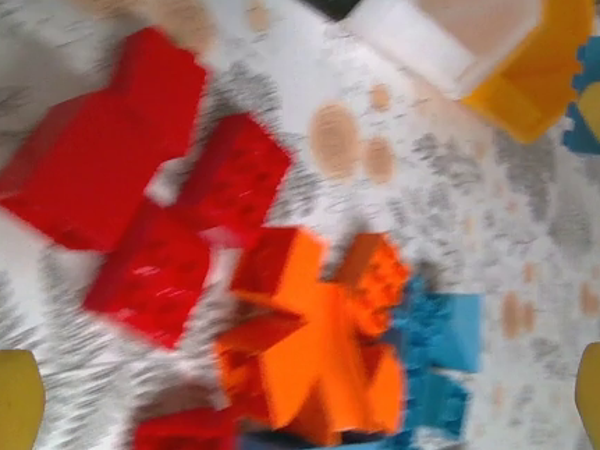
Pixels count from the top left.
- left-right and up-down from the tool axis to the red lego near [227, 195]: Left by 2.9 cm; down by 2.7 cm
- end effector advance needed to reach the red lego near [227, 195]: 11.4 cm
